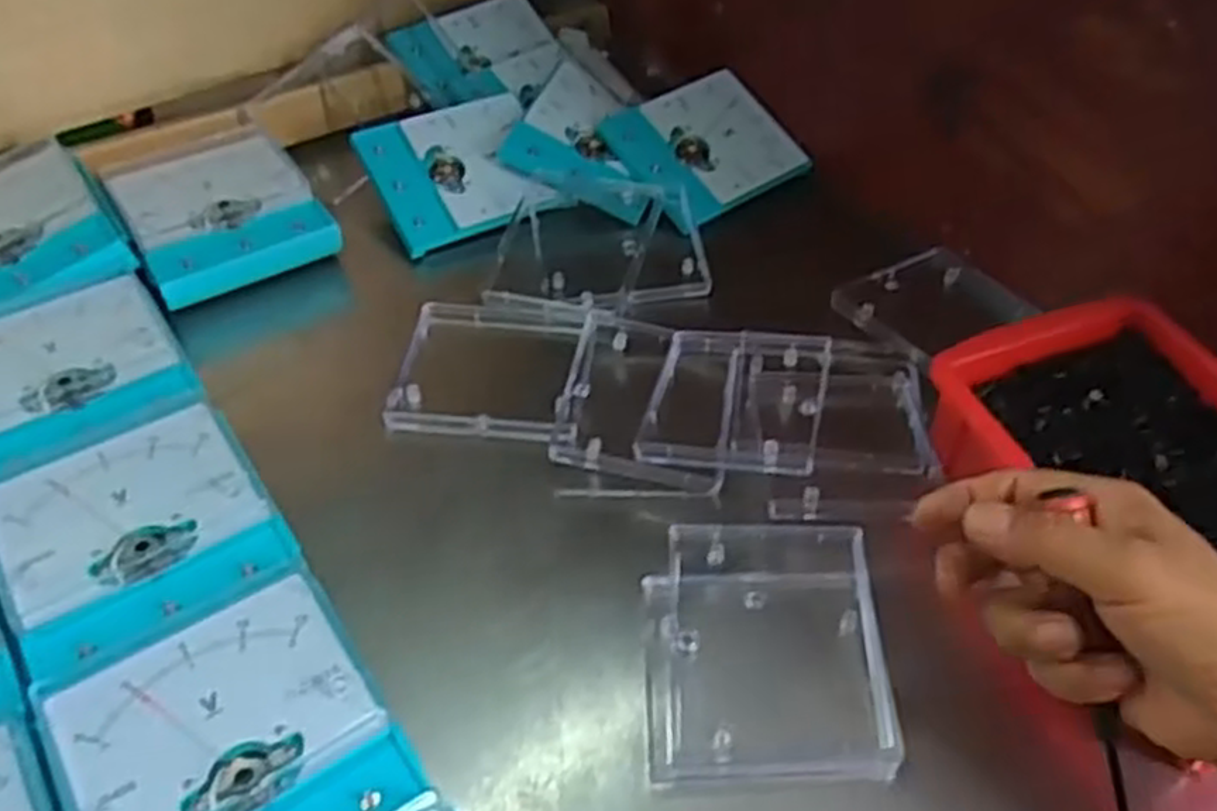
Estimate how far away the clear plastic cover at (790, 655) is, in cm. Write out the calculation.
Edges: (774, 524), (774, 782)
Real size ≈ 10.7 cm
Size in pixels = 782 − 524 = 258 px
Focal length ≈ 990 px
Distance from the camera = focal length × real size ÷ size in pixels = 990 × 10.7 ÷ 258 = 41.1 cm
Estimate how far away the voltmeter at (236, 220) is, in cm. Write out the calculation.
Edges: (135, 246), (310, 183)
Real size ≈ 11.0 cm
Size in pixels = √((310 − 135)² + (246 − 183)²) = 186 px
Distance from the camera = focal length × real size ÷ size in pixels = 990 × 11.0 ÷ 186 = 58.5 cm
